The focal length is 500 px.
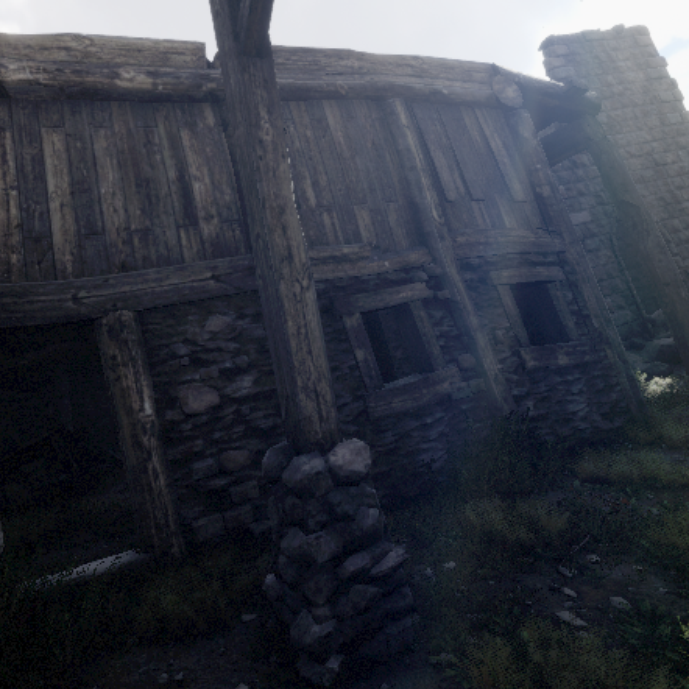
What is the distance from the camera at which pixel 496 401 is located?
21.2ft

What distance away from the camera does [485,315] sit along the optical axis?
6.83 meters

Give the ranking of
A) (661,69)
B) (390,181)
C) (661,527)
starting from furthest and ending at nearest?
(661,69) → (390,181) → (661,527)

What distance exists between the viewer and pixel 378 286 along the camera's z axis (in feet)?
20.4

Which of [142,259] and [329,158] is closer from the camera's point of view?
[142,259]

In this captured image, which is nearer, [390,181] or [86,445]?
[390,181]

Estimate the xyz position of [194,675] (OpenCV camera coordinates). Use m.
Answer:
(-0.92, 1.99, 3.26)

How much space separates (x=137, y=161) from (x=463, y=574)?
5035 millimetres

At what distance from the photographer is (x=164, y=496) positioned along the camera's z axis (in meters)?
4.74

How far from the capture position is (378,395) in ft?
19.0

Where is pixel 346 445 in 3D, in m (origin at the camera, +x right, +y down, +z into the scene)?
(0.01, 0.64, 3.36)

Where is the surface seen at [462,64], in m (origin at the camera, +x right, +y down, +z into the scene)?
(1.88, -4.48, 7.56)

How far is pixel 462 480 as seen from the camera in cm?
615

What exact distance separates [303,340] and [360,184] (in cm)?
376

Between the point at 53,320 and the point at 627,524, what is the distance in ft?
17.7

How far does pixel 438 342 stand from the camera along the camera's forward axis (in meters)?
6.39

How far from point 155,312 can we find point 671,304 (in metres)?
8.24

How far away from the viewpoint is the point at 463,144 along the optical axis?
23.9 feet

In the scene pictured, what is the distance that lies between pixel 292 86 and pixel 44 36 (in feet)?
9.36

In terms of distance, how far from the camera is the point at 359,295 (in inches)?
235

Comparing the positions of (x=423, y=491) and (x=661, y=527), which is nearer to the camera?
(x=661, y=527)

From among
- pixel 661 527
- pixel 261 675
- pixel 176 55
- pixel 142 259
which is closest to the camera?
pixel 261 675

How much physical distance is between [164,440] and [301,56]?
16.9ft
